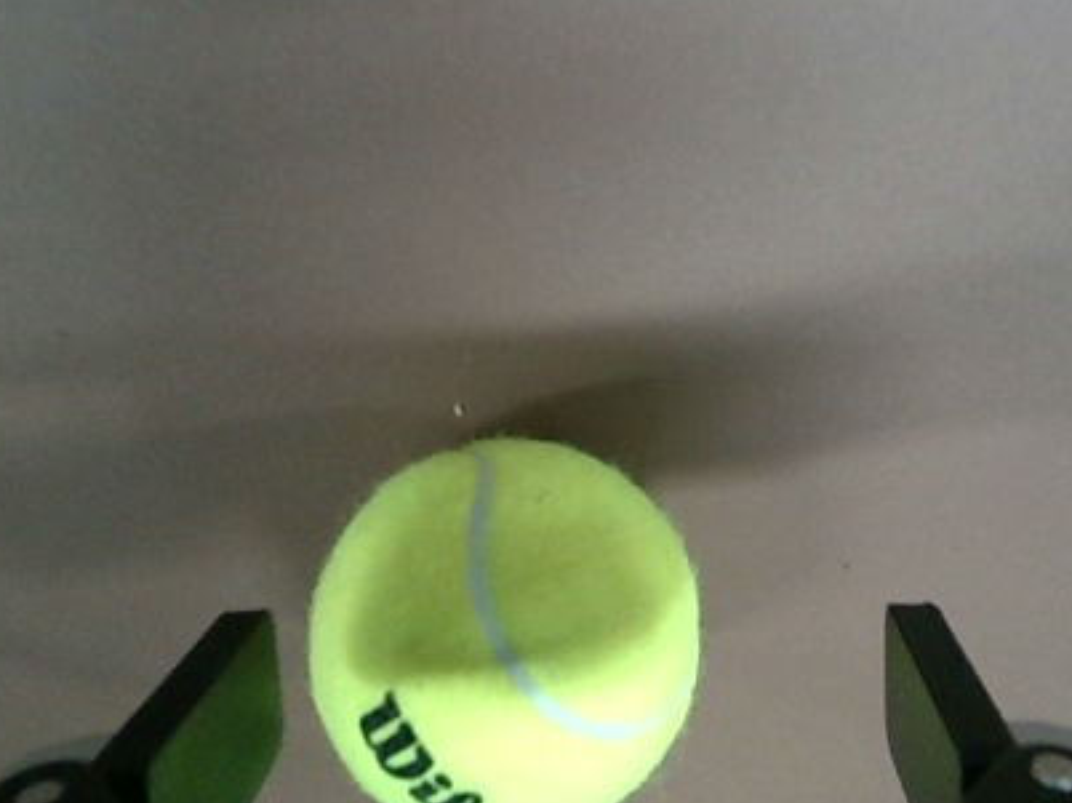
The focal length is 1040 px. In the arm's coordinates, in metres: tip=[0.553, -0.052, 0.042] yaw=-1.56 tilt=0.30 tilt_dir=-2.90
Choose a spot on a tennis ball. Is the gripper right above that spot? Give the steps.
Tennis ball: at (505, 601)
Spot straight below the gripper: (583, 628)
Gap right in the picture ≈ -0.012 m
Gap up in the picture ≈ 0.007 m
Picture right, in the arm's axes = (cos(yaw), sin(yaw)) = (cos(-1.56), sin(-1.56)) = (0.011, -1.000)
Picture up, in the arm's axes = (-sin(yaw), cos(yaw)) = (1.000, 0.011)
Move = gap right × picture right + gap up × picture up = -0.012 × (0.011, -1.000) + 0.007 × (1.000, 0.011) = (0.007, 0.012) m
Goal = tip + move = (0.553, -0.052) + (0.007, 0.012) = (0.560, -0.040) m
Length of the move = √(0.007² + 0.012²) = 0.014 m
Lined up (within 0.02 m)? 0.014 < 0.02, so yes
